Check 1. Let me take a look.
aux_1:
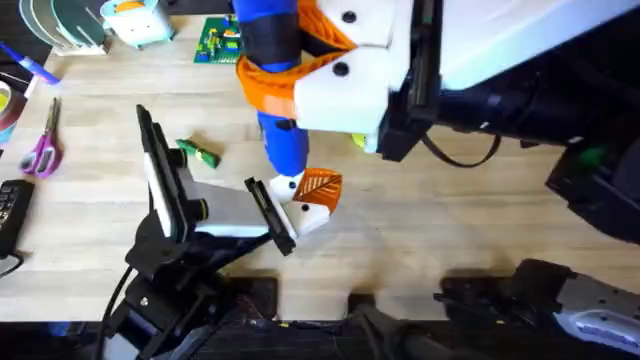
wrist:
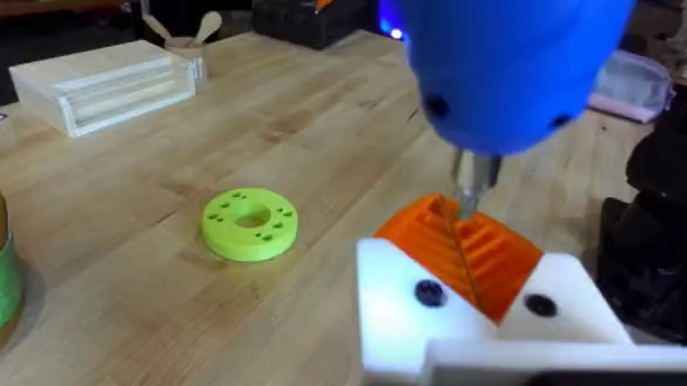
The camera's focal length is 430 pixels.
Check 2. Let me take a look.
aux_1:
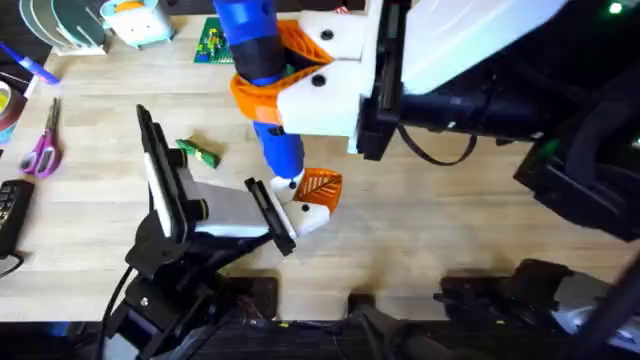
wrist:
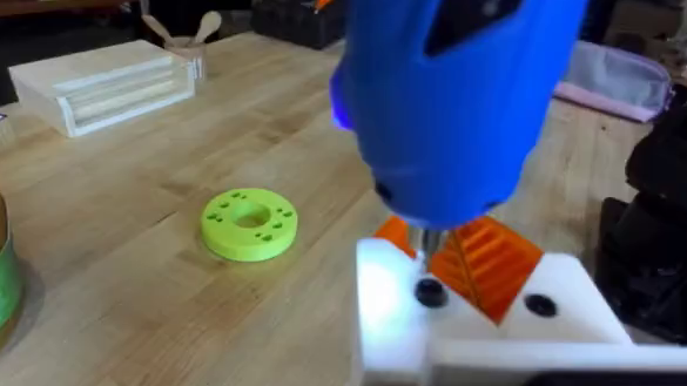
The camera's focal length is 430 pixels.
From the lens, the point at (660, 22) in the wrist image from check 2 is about 181.3 centimetres away.
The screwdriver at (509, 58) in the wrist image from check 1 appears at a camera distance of 7.5 centimetres.
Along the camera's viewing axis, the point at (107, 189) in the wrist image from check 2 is 44.4 centimetres out.
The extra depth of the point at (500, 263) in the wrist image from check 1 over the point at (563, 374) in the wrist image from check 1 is 4.9 centimetres.
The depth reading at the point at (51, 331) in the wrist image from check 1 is 30.9 centimetres.
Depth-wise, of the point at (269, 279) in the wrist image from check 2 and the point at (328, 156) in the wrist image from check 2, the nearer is the point at (269, 279) in the wrist image from check 2.
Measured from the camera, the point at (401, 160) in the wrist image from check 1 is 56.6 centimetres away.
